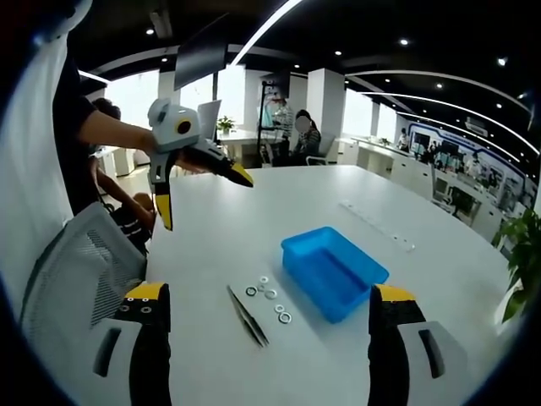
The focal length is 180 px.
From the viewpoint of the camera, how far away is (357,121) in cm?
466.7

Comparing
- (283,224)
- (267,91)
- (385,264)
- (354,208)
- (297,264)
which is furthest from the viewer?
(267,91)

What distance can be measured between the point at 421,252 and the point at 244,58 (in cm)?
482.1

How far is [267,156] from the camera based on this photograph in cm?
249.3

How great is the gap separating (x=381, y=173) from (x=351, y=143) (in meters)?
0.920

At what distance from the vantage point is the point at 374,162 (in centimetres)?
298.6

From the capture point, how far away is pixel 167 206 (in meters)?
0.219

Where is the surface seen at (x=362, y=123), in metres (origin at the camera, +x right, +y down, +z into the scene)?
(2.913, -2.653, 4.756)

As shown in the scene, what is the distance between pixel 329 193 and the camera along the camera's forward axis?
0.657 metres

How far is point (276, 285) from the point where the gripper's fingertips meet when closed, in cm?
16.9

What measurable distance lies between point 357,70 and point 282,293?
4.866 m

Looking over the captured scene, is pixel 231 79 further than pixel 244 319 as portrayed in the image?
Yes

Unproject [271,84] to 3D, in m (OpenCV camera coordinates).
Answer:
(0.005, -1.404, 1.703)

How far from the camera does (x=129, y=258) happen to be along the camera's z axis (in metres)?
0.251

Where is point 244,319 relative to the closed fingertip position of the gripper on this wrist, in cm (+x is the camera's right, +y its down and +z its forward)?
(-4.2, 9.9, 9.2)

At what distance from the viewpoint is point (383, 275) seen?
23.5 cm

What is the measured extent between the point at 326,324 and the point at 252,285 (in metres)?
0.136

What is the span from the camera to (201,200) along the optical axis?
54.2 cm

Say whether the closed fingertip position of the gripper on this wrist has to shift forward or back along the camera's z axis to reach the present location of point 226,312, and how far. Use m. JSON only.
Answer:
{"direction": "forward", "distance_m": 0.099}

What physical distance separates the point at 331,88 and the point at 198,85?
3.242 metres

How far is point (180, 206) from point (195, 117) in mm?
340

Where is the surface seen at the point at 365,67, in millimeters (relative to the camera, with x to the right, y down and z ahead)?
(2207, -3265, 2778)

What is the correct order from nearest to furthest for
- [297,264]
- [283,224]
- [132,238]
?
[297,264], [283,224], [132,238]

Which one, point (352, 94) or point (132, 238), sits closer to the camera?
point (132, 238)

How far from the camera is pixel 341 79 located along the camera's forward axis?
3.480 meters

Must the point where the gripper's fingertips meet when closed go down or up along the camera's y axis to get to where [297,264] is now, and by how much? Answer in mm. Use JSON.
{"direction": "down", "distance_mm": 30}

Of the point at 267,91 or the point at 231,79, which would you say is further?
the point at 231,79
